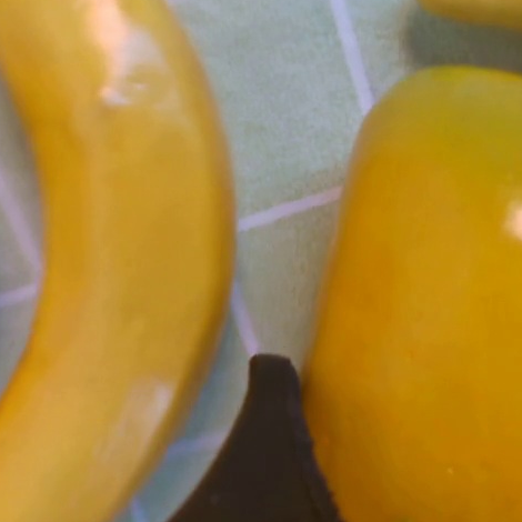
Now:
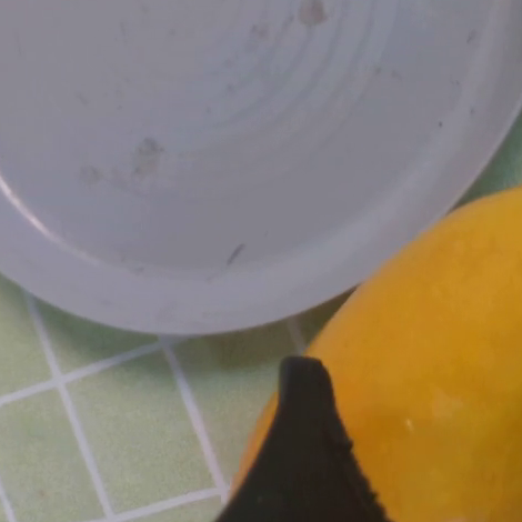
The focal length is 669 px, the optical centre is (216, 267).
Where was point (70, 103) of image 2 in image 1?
out of view
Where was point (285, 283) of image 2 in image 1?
out of view
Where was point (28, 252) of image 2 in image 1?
out of view
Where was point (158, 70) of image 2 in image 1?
out of view
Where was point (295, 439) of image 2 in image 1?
on the gripper
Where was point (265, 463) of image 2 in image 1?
on the gripper
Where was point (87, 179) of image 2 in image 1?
out of view
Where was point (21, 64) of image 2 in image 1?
out of view
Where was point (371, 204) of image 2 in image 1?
out of view
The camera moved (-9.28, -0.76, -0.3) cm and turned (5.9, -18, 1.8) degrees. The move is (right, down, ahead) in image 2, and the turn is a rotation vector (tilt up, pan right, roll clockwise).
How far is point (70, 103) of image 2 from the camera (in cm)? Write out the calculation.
Match in image 1: out of view, so can't triangulate
Depth ≈ 20.9 cm
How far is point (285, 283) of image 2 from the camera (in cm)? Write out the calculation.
Match in image 1: out of view, so can't triangulate
Depth ≈ 18.9 cm
